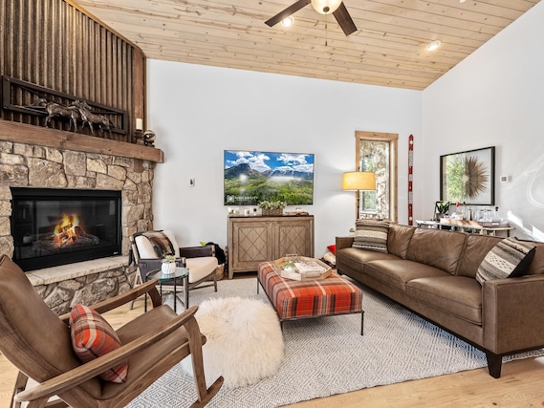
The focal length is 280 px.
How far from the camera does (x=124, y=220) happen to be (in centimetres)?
362

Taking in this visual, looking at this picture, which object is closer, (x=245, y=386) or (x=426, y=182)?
(x=245, y=386)

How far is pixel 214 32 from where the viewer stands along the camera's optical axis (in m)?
3.64

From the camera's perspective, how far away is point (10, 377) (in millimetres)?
1814

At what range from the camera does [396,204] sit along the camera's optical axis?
5267mm

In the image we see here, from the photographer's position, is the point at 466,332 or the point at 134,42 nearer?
the point at 466,332

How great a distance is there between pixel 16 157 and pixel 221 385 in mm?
2807

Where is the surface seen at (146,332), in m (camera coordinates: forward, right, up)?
(1.63, -0.74, -0.76)

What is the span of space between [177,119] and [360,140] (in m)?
3.28

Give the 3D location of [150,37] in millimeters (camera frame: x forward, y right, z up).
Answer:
(3699, -1634, 2237)

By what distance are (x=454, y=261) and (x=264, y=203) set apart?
2.53 meters

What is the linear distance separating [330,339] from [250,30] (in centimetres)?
375

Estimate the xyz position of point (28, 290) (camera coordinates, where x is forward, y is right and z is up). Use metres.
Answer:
(1.24, -1.10, -0.39)

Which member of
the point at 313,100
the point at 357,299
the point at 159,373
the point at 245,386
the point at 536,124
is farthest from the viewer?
the point at 313,100

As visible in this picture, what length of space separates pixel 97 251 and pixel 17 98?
5.88 ft

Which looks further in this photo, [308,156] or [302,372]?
[308,156]

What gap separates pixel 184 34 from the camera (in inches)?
145

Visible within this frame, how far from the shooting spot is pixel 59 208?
10.1 ft

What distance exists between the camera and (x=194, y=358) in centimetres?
142

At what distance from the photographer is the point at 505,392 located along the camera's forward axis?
1.70m

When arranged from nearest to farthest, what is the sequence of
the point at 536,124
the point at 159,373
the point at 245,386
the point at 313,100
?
1. the point at 159,373
2. the point at 245,386
3. the point at 536,124
4. the point at 313,100

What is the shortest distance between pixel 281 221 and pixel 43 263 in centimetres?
288

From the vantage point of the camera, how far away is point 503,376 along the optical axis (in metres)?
1.84
